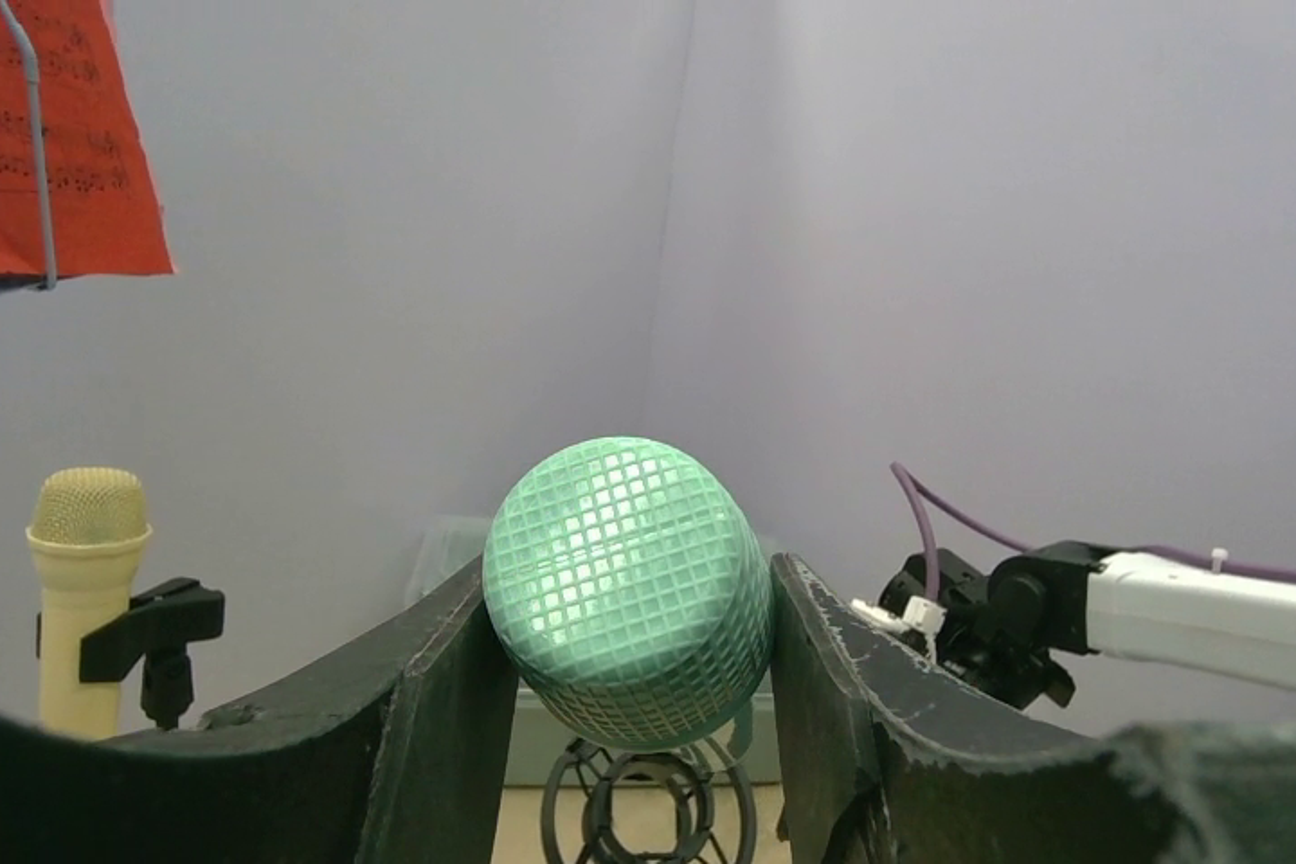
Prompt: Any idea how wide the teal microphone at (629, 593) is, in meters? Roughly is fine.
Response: 0.04 metres

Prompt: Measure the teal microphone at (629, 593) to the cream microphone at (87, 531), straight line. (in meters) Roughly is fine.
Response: 0.38 metres

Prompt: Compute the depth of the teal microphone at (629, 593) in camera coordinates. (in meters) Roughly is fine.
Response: 0.10 metres

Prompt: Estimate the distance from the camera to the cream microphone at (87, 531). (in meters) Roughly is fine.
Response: 0.37 metres

